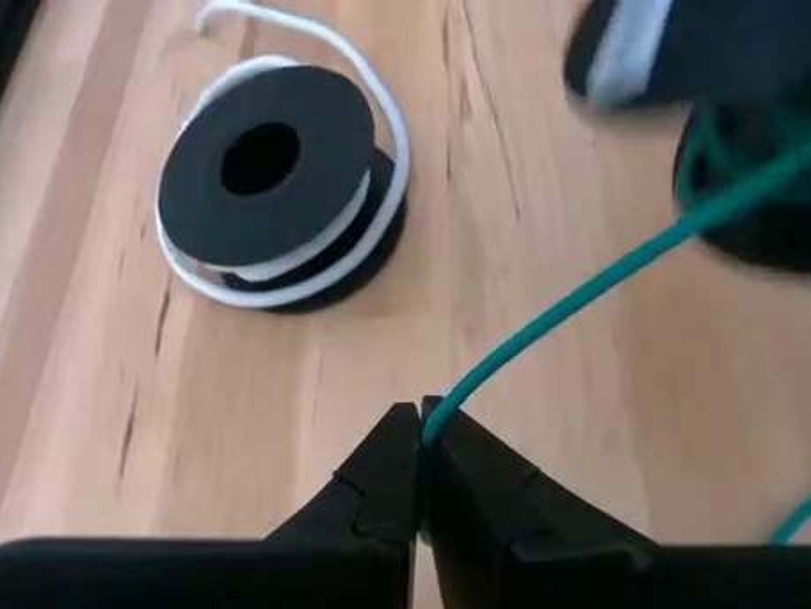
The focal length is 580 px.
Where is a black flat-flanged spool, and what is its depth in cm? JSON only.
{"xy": [274, 154], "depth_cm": 17.2}
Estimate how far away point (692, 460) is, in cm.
13.0
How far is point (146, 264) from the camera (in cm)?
20.9
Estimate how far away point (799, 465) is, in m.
0.123
